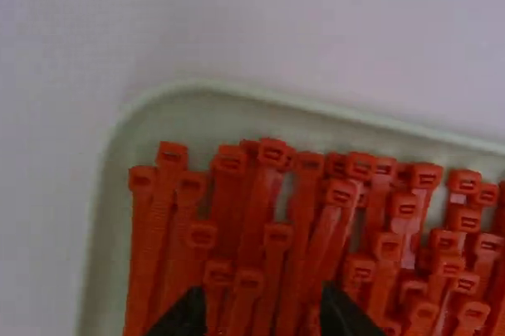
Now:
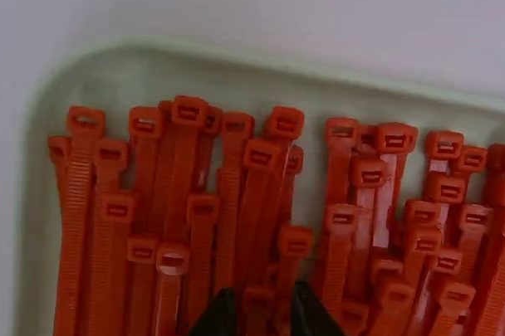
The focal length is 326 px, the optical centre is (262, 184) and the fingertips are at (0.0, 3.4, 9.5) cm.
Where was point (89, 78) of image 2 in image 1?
[167, 113]
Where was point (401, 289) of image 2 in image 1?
[428, 307]
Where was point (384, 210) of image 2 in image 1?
[409, 236]
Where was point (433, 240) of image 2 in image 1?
[457, 265]
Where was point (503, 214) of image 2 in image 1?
out of view
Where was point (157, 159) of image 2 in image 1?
[233, 191]
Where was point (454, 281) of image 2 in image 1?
[472, 300]
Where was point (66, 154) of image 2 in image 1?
[152, 184]
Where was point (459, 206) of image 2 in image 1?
[476, 235]
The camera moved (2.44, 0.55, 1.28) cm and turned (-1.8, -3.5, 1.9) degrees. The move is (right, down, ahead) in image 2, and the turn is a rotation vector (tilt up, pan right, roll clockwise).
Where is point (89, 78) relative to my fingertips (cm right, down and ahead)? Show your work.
In image 1: (167, 113)
Lens distortion: small
Without the rotation = (167, 113) rotated by (1.8, 3.5, -1.9) degrees = (185, 106)
Parallax in x = 185 - 89 = 96 px
Pixels from centre = 185 - 262 = -77 px
Depth = (focal length * move right - pixels from centre * move ahead) / parallax = (326 * 2.44 - (-77) * 1.28) / 96 = (795.44 - (-98.56)) / 96 = 894 / 96 = 9.3 cm
Right of the camera = (x - centre x) * depth / focal length = (89 - 262) * 9.3 / 326 = -4.9 cm
Down from the camera = (y - centre y) * depth / focal length = (78 - 184) * 9.3 / 326 = -3.0 cm
From the fingertips = (right, down, depth) - fingertips = (-4.9, -3.0, 9.3) - (0.0, 3.4, 9.5) = (-4.9, -6.4, -0.2) cm
Is that point where the fingertips would close? no
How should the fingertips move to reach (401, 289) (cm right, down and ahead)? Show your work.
In image 1: (428, 307)
Lens distortion: small
Without the rotation = (428, 307) rotated by (1.8, 3.5, -1.9) degrees = (456, 293)
Parallax in x = 456 - 401 = 55 px
Pixels from centre = 456 - 262 = 194 px
Depth = (focal length * move right - pixels from centre * move ahead) / parallax = (326 * 2.44 - 194 * 1.28) / 55 = (795.44 - 248.32) / 55 = 547.12 / 55 = 9.9 cm
Right of the camera = (x - centre x) * depth / focal length = (401 - 262) * 9.9 / 326 = 4.2 cm
Down from the camera = (y - centre y) * depth / focal length = (289 - 184) * 9.9 / 326 = 3.2 cm
From the fingertips = (right, down, depth) - fingertips = (4.2, 3.2, 9.9) - (0.0, 3.4, 9.5) = (4.2, -0.2, 0.4) cm
Is that point where the fingertips would close? maybe
